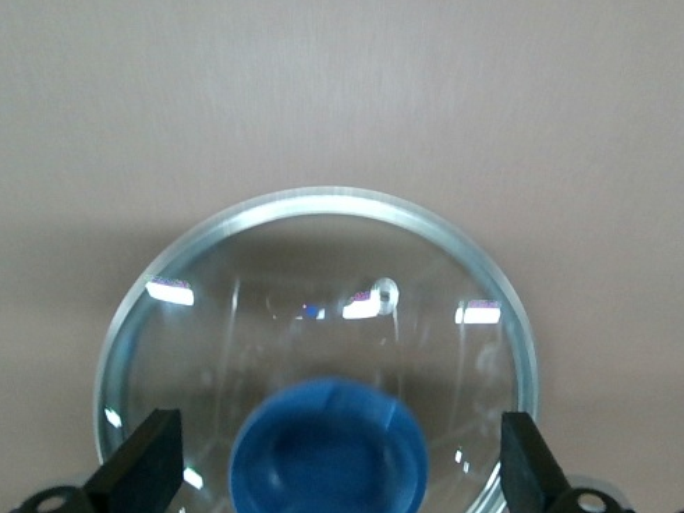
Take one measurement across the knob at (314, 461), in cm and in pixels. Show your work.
Real size: about 6.5 cm
Edges: (230, 461), (428, 461)
Size in pixels = 428 - 230 = 198 px
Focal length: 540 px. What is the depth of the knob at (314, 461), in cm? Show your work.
Distance = focal length * real size / size in pixels = 540 * 6.5 / 198 = 17.7 cm
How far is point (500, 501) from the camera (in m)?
0.228
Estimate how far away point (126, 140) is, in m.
0.198
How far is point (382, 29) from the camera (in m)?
0.205
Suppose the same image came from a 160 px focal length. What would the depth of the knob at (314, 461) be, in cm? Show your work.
Distance = focal length * real size / size in pixels = 160 * 6.5 / 198 = 5.3 cm
